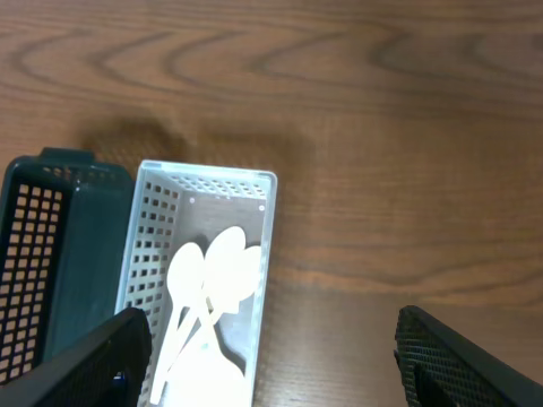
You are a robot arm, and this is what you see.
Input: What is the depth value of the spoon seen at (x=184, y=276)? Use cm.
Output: 38.3 cm.
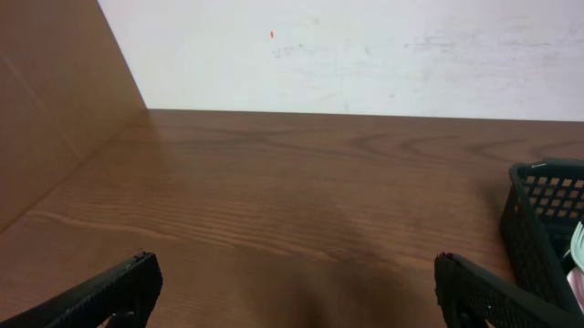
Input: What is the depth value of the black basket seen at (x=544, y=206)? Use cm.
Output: 35.9 cm.
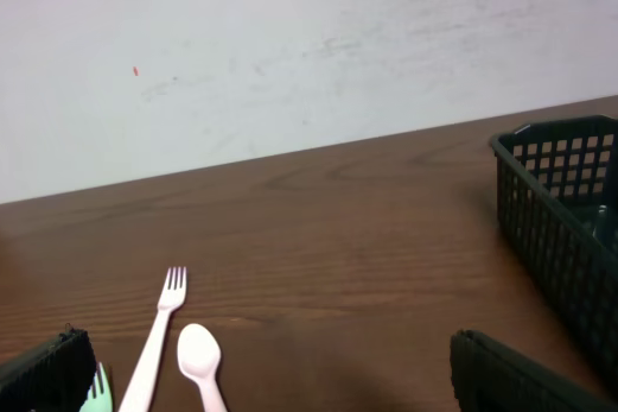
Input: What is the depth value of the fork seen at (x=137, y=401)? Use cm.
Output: 27.8 cm.
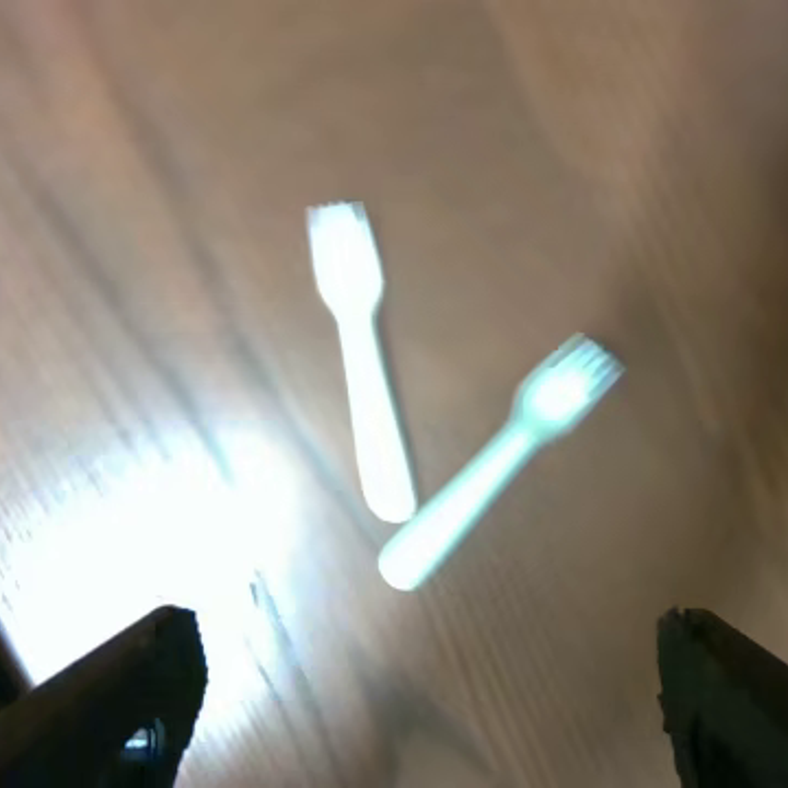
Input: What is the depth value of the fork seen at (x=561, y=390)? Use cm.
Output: 36.7 cm.
